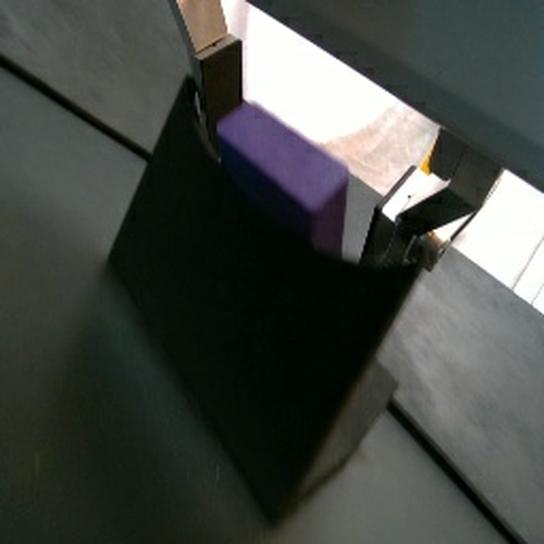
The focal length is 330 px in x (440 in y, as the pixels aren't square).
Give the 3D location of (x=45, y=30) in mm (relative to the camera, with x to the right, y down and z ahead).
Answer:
(-219, -182, 328)

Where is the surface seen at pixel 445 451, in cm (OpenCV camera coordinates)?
(14.9, 11.0, 27.3)

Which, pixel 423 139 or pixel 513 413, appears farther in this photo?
pixel 423 139

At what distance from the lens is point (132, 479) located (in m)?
0.08

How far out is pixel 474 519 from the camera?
0.753ft

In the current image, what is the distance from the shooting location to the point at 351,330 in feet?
0.32

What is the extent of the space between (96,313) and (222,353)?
47 millimetres

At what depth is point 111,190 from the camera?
0.24 metres

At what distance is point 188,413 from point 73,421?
3.9 centimetres

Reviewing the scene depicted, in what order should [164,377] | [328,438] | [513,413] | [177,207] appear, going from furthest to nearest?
[513,413]
[177,207]
[164,377]
[328,438]

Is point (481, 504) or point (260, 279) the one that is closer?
point (260, 279)

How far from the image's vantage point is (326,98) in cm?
62.6

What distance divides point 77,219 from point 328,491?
0.500 feet

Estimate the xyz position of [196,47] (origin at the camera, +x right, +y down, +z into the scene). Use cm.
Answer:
(-2.7, -6.6, 12.7)

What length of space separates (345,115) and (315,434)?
57.1 cm

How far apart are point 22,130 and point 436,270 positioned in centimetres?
39.9

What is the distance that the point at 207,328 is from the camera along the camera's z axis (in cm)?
12.5

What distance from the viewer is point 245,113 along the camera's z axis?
0.13m

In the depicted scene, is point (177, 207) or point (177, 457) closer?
point (177, 457)

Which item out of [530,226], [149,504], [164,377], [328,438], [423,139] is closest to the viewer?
[149,504]

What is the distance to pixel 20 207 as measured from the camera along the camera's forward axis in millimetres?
140

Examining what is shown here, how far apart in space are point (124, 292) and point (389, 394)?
0.14m

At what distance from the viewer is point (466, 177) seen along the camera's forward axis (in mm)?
84
